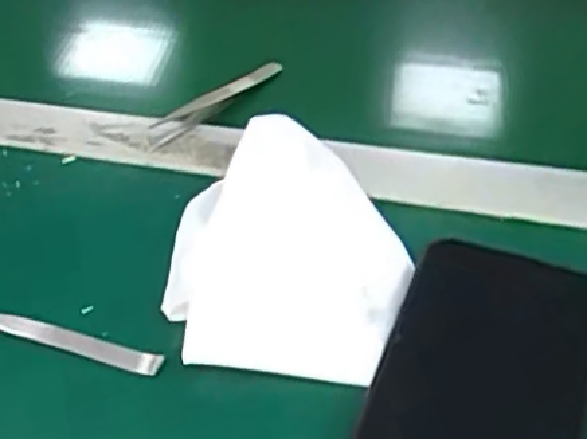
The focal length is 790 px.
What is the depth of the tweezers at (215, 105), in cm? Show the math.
Edge pixels: (147, 141), (278, 63)
Actual span parallel to the image plane ≈ 8.7 cm
Span in pixels = √((278 - 147)² + (141 - 63)²) = 152 px
Depth = focal length · actual span / span in pixels = 790 · 8.7 / 152 = 45.2 cm
